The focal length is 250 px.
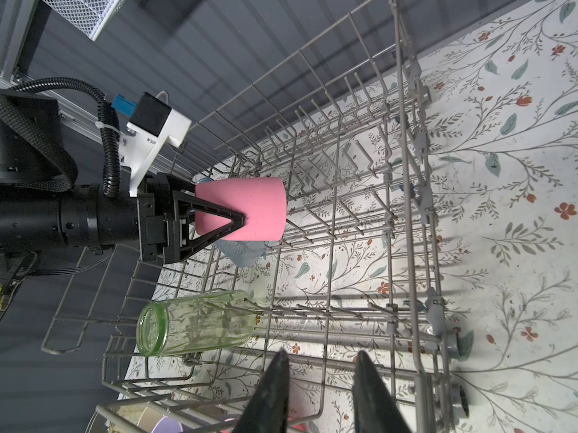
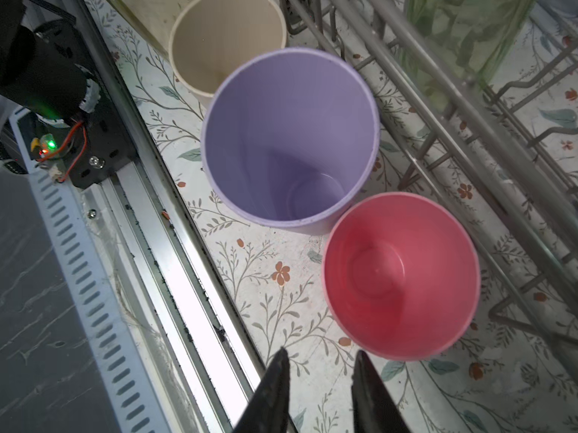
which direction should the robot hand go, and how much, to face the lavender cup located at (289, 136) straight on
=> Along its own axes, the gripper should go toward the lavender cup located at (289, 136) by 21 mm left and 55 mm up.
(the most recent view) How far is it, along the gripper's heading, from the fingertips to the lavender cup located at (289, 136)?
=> The forward offset of the lavender cup located at (289, 136) from the gripper's fingertips along the tool axis is 131 mm.
